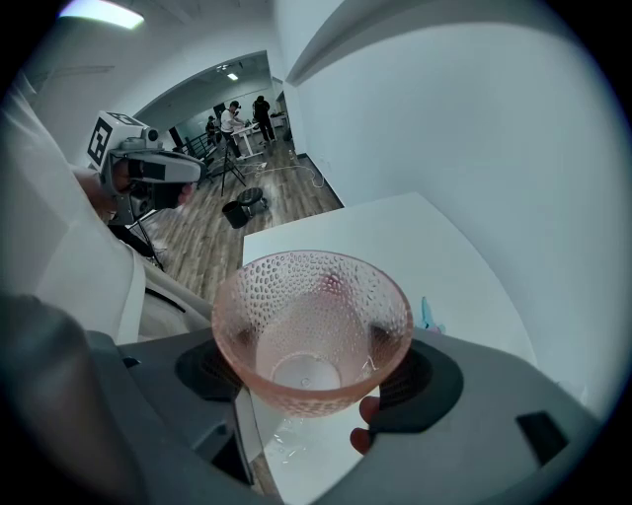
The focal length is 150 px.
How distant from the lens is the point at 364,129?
0.709 m

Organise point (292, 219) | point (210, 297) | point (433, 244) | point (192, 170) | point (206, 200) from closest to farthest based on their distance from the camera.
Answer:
point (192, 170), point (433, 244), point (210, 297), point (292, 219), point (206, 200)

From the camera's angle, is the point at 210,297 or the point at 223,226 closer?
the point at 210,297

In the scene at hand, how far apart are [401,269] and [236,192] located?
265.9 centimetres

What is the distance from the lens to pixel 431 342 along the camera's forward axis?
6.0 cm

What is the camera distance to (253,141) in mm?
4045

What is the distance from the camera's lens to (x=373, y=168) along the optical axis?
0.779 m

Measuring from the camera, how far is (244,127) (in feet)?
9.405

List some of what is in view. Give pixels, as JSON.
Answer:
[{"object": "pink dimpled glass cup", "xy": [313, 324]}]

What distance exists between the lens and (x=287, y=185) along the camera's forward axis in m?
2.146

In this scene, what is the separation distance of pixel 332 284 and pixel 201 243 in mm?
2088

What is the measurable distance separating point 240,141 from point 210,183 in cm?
153.3

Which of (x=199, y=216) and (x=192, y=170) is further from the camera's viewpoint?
(x=199, y=216)

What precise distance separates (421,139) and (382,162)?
11.41 inches

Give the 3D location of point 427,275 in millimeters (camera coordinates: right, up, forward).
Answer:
(247, -55, 273)

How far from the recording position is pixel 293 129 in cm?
243.5

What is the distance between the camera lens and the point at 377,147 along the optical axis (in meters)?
0.666

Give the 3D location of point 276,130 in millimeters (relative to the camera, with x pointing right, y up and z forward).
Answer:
(-1210, 4054, 4241)
